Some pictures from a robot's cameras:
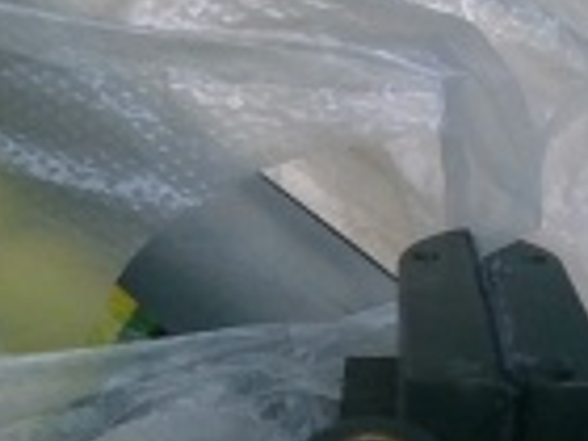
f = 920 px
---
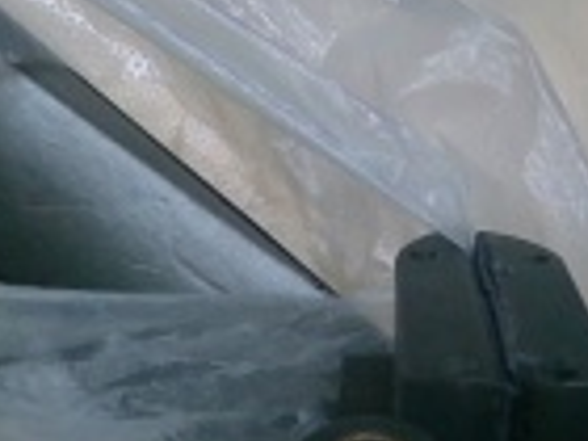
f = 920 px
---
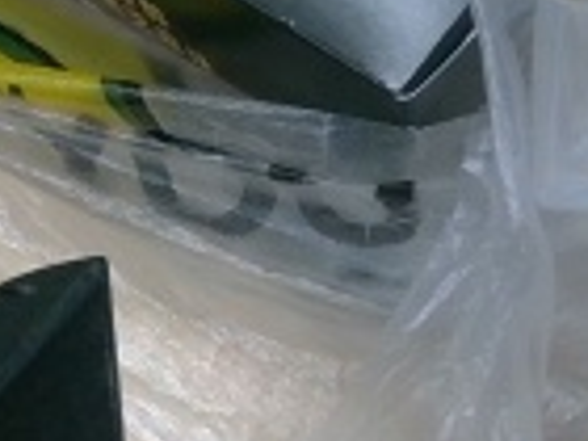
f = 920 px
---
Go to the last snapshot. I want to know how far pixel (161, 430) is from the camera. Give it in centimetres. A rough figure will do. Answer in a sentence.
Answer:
The camera is 18 centimetres from pixel (161, 430).
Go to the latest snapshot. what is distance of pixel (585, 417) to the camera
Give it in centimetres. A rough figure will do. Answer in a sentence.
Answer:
I'd estimate 17 centimetres.
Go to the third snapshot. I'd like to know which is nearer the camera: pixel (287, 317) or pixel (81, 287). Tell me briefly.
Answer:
Pixel (81, 287), I think.
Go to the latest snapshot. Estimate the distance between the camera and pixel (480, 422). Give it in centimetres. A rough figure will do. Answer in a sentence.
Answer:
I'd estimate 17 centimetres.
